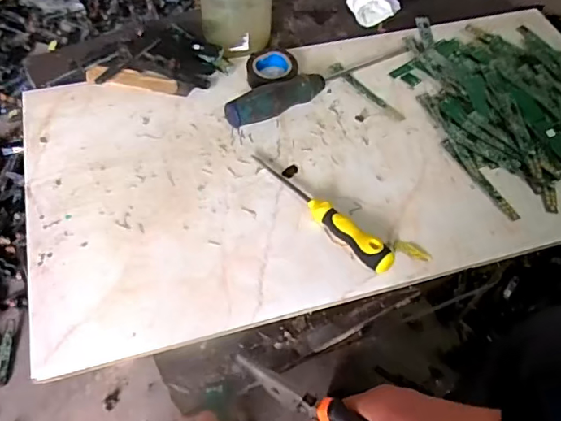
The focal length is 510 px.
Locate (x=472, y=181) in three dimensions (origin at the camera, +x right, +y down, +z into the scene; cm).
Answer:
(17.4, -2.6, 46.5)

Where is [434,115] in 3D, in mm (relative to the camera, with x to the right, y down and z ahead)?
(150, -93, 500)

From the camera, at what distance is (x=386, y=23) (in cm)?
59.1

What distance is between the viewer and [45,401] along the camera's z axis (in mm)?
757

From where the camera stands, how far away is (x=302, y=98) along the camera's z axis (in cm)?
49.0

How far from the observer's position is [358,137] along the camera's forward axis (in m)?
0.49

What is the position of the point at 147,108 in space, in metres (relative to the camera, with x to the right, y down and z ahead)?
(-0.127, -0.097, 0.491)

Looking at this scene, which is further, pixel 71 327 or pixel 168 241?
pixel 168 241

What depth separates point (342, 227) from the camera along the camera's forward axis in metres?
0.41

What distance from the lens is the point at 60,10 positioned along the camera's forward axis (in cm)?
120.0

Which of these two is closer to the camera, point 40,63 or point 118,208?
point 118,208

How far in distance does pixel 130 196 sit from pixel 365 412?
9.94 inches

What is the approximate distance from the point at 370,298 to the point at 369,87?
8.99 inches

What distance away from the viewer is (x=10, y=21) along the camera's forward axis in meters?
1.14

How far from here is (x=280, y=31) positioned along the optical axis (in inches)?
22.64

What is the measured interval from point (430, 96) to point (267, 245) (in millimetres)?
240

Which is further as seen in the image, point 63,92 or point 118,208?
point 63,92

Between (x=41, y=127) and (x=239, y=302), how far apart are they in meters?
0.25

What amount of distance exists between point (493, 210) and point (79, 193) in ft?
1.17

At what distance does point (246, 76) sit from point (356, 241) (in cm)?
21.5

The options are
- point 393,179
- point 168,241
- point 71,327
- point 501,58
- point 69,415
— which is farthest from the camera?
point 69,415

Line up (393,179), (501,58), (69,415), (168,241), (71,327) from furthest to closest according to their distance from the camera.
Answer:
(69,415)
(501,58)
(393,179)
(168,241)
(71,327)

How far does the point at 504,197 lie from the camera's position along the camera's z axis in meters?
0.46
